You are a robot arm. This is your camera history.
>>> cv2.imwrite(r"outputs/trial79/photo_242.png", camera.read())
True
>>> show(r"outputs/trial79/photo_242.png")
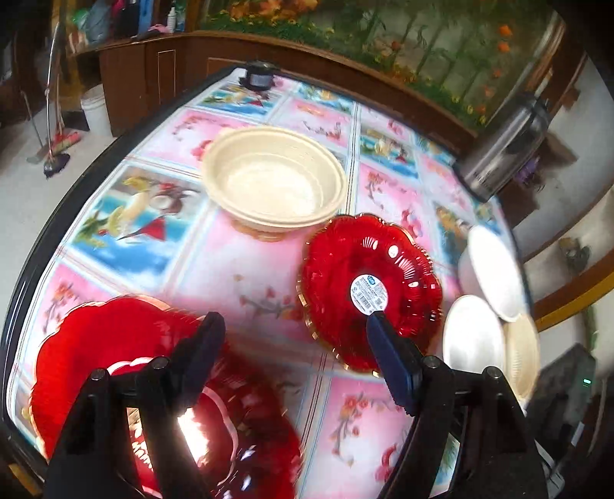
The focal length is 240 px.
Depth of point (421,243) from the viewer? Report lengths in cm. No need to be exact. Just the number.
29
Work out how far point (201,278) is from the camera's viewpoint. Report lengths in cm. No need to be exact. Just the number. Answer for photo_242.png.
19
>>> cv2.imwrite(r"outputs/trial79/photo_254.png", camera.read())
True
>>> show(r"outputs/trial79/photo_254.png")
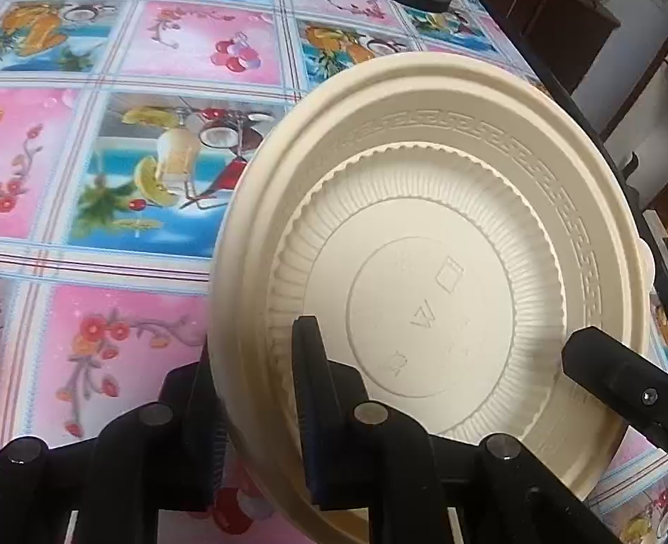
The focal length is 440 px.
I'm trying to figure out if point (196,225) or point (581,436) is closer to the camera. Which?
point (581,436)
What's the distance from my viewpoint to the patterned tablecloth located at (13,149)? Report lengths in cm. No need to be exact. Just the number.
21
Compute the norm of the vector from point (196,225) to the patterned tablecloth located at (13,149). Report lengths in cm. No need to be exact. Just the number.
13
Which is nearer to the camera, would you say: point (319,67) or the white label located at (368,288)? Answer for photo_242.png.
white label located at (368,288)
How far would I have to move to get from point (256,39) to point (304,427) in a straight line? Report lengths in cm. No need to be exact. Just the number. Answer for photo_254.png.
34
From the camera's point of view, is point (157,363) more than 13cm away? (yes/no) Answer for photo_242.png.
no
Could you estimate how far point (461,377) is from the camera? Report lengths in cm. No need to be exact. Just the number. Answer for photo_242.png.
6
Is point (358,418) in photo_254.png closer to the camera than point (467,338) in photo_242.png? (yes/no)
yes
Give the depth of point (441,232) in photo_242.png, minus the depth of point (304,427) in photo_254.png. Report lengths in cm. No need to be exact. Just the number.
24
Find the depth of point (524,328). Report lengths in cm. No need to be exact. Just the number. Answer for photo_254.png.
16
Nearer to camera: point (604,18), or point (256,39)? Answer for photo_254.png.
point (256,39)
